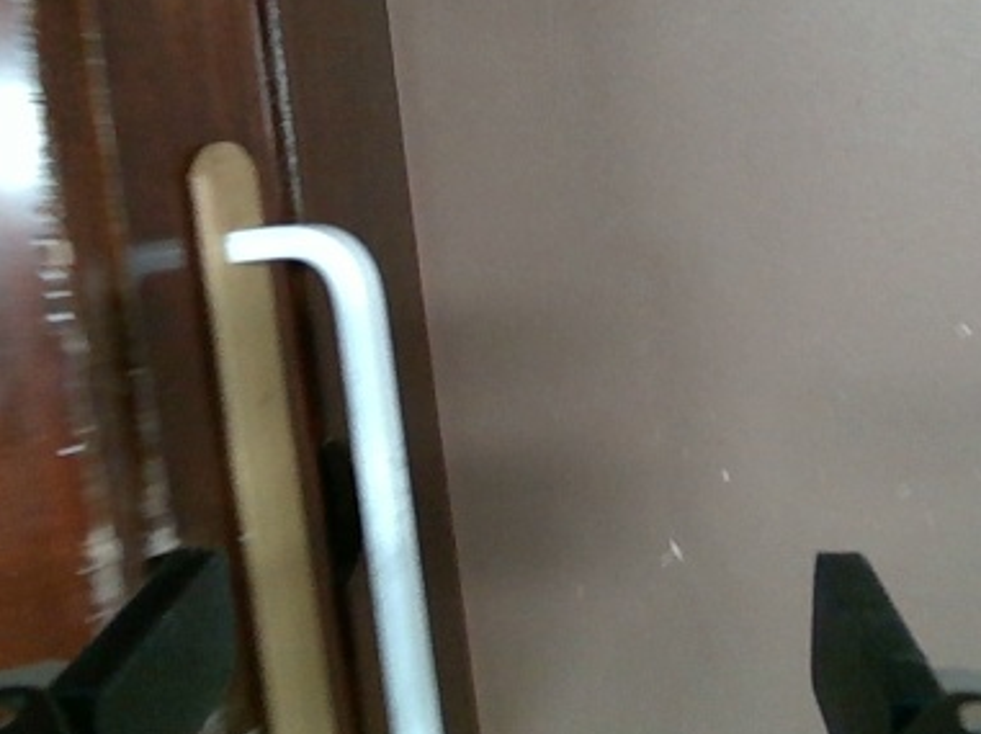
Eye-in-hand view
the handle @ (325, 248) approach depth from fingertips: 6.4 cm
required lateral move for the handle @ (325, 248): left
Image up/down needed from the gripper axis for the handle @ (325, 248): up
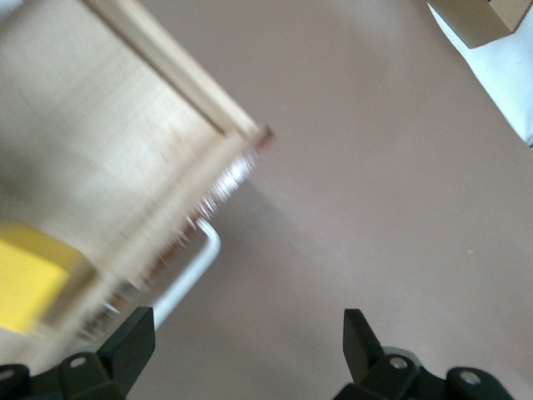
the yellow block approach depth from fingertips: 3.9 cm
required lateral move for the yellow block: left
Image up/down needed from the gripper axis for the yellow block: up
